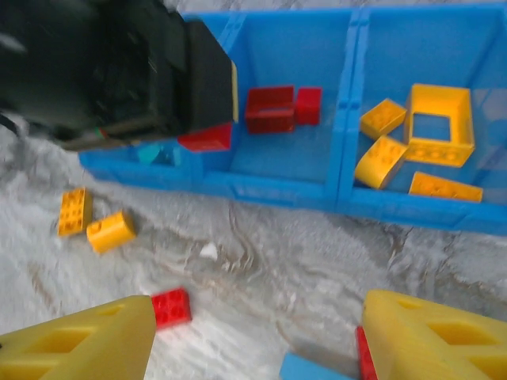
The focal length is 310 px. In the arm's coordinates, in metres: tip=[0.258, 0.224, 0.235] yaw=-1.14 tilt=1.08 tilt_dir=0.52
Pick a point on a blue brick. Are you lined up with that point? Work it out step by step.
Blue brick: at (314, 369)
Going straight down, the gripper lands at: (300, 371)
Gap right in the picture ≈ 0.011 m
Gap up in the picture ≈ 0.002 m
Picture right, in the arm's axes = (cos(yaw), sin(yaw)) = (cos(-1.14), sin(-1.14)) = (0.418, -0.909)
Picture up, in the arm's axes = (-sin(yaw), cos(yaw)) = (0.909, 0.418)
Move = gap right × picture right + gap up × picture up = 0.011 × (0.418, -0.909) + 0.002 × (0.909, 0.418) = (0.006, -0.009) m
Target = tip + move = (0.258, 0.224) + (0.006, -0.009) = (0.264, 0.215) m
Distance to move = √(0.006² + (-0.009)²) = 0.011 m
Lined up (within 0.02 m)? 0.011 < 0.02, so yes
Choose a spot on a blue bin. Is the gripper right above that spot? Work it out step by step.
Blue bin: at (269, 192)
Going straight down, the gripper lands at: (300, 371)
Gap right in the picture ≈ -0.015 m
Gap up in the picture ≈ 0.160 m
Picture right, in the arm's axes = (cos(yaw), sin(yaw)) = (cos(-1.14), sin(-1.14)) = (0.418, -0.909)
Picture up, in the arm's axes = (-sin(yaw), cos(yaw)) = (0.909, 0.418)
Move = gap right × picture right + gap up × picture up = -0.015 × (0.418, -0.909) + 0.160 × (0.909, 0.418) = (0.139, 0.081) m
Target = tip + move = (0.258, 0.224) + (0.139, 0.081) = (0.397, 0.305) m
Distance to move = √(0.139² + 0.081²) = 0.161 m
Lined up (within 0.02 m)? 0.161 ≥ 0.02, so no
